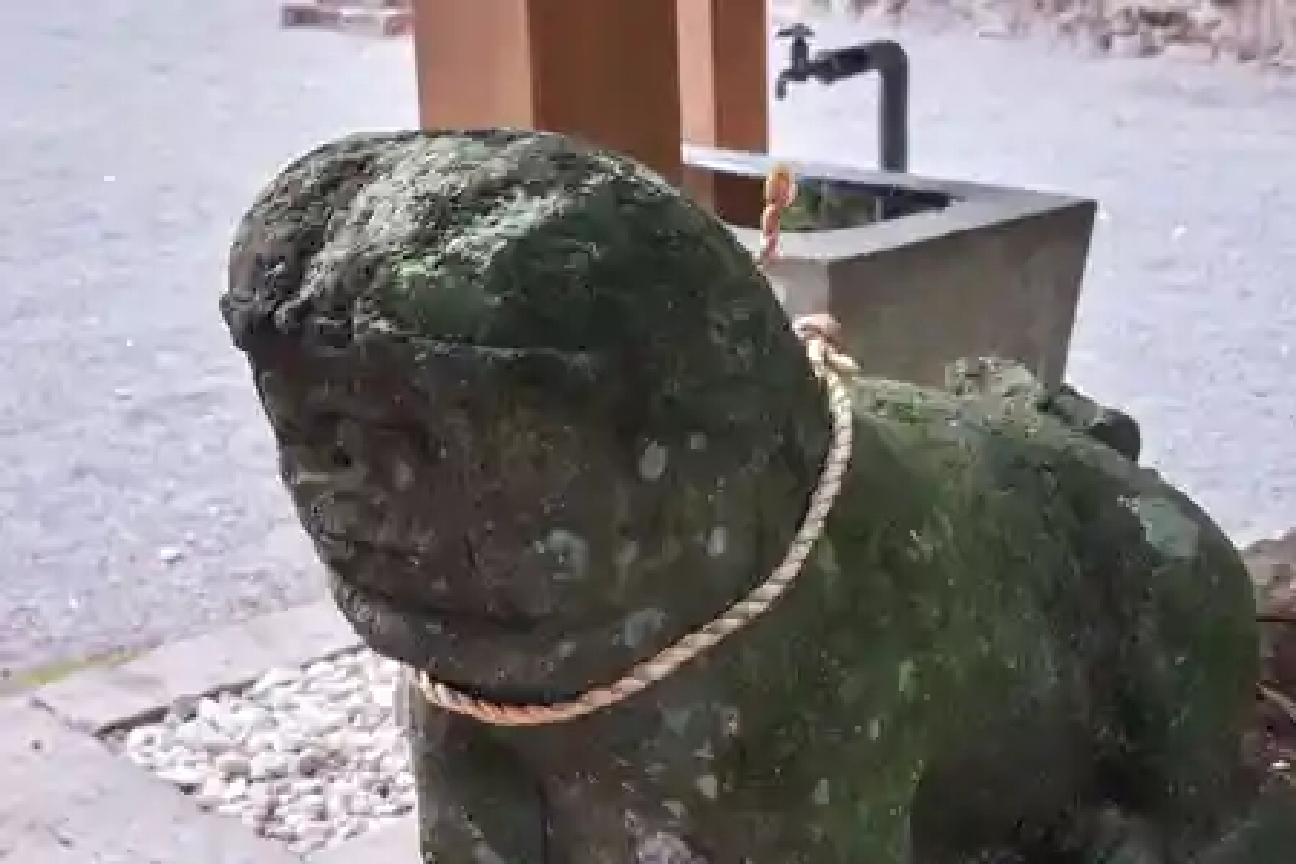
I want to know how far the braided rope at <764, 591> is from the camera. (in cm)
roughly 166 centimetres

I want to know how far the komainu statue at <804, 761> is from the camera. (in cm)
roughly 169 centimetres

I want to know how far the point at <655, 637> is from the camera. (in cm)
roughly 163 centimetres

I want to know how far the point at <940, 669> is from the camera. (in cm)
roughly 176 centimetres

I want to know how far the point at <580, 231> is from the camera. (in cm)
roughly 155 centimetres

